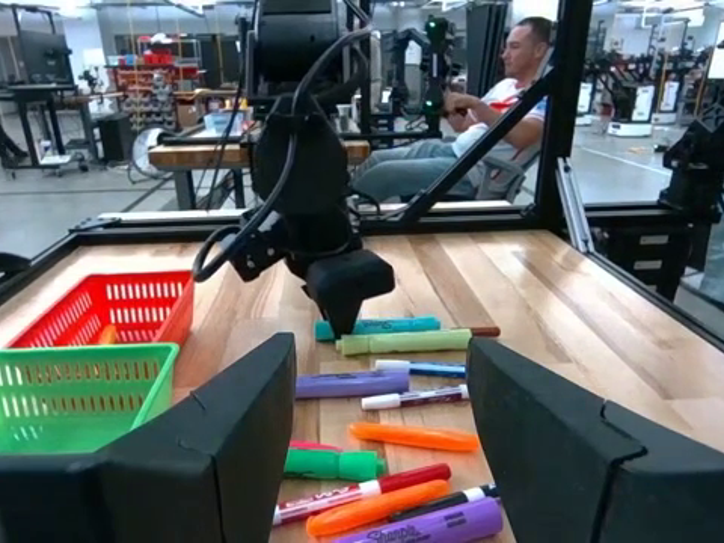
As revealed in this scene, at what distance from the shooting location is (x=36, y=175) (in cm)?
501.7

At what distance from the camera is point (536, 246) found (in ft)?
2.356

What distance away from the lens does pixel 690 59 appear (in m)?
4.066

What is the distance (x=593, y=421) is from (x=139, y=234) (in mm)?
783

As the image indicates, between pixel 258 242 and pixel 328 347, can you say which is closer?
pixel 258 242

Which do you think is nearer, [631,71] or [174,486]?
[174,486]

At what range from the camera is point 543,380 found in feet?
0.271

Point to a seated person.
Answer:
(503, 104)

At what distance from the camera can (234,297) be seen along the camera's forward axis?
56.6 cm

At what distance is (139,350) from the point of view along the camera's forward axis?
13.40 inches

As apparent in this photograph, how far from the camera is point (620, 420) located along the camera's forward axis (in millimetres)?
69

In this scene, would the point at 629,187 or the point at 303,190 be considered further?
the point at 629,187

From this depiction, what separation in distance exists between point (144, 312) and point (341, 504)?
0.314 metres

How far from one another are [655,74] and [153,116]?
4.402 meters

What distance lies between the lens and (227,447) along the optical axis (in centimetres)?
6.0

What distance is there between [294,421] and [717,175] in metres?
0.788

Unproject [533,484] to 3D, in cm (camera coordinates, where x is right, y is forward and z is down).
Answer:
(2.7, 7.9, 3.4)

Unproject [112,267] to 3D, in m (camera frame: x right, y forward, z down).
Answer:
(-0.342, 0.657, -0.005)
